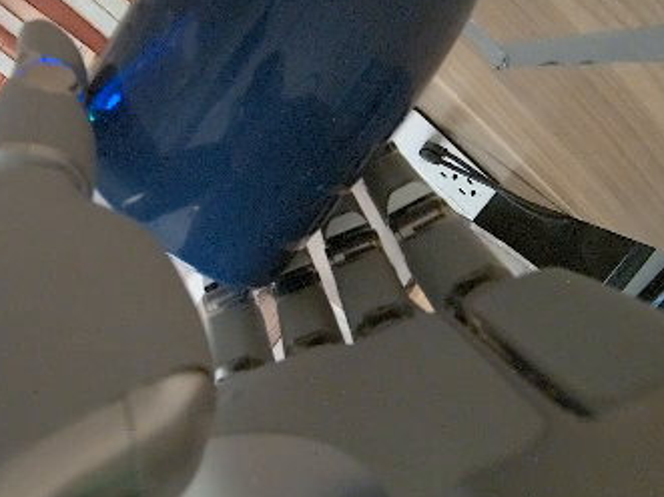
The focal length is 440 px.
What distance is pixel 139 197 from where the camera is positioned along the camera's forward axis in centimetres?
10.0

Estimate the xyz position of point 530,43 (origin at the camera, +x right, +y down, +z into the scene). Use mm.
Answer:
(99, -99, 261)

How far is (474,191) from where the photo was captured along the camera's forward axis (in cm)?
54.2

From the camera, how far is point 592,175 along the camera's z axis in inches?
14.47

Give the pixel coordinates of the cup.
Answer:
(291, 43)

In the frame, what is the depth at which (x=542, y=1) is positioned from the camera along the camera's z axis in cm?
22.5

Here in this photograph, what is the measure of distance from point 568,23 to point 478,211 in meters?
0.344

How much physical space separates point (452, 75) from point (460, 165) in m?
0.142

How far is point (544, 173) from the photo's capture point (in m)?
0.434

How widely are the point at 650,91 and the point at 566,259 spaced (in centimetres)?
42.2

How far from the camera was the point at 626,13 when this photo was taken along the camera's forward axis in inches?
7.94

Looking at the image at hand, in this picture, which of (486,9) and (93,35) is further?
(93,35)

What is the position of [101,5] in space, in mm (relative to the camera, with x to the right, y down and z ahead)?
(-217, -212, 381)

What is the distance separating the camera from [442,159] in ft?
1.663

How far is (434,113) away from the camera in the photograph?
48.6 cm

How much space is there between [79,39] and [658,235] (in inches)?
19.90
